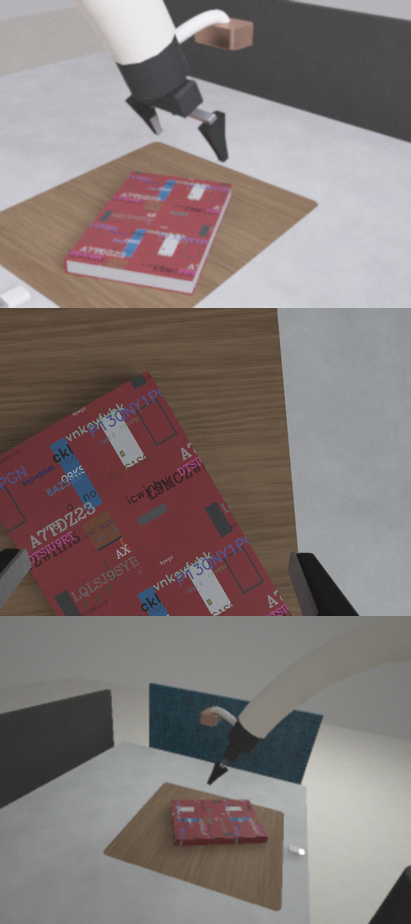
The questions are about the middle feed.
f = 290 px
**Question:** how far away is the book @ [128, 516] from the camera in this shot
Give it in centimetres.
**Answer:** The estimated depth of the book @ [128, 516] from the camera is 20.3cm.

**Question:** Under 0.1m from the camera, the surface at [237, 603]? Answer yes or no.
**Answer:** No

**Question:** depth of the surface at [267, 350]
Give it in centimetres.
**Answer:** The depth of the surface at [267, 350] is 22.5cm.

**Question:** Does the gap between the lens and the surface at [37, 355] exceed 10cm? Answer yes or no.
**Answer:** Yes

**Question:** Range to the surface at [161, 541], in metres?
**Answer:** Seen from the camera, the surface at [161, 541] lies at a depth of 0.203m.

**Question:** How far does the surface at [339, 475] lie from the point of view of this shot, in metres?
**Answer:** Along the camera's viewing axis, the surface at [339, 475] is 0.225m out.

